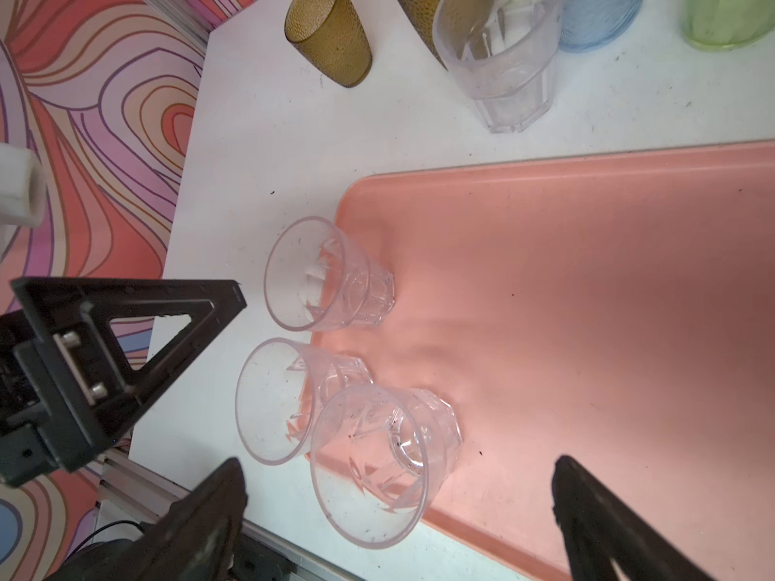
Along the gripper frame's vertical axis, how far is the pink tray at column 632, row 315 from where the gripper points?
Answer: down: 0.9 in
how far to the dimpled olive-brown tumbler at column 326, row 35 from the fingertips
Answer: 14.6 in
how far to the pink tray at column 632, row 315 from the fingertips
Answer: 8.0 in
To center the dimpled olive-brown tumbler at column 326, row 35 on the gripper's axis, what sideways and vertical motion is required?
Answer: left: 2.4 in and up: 6.0 in
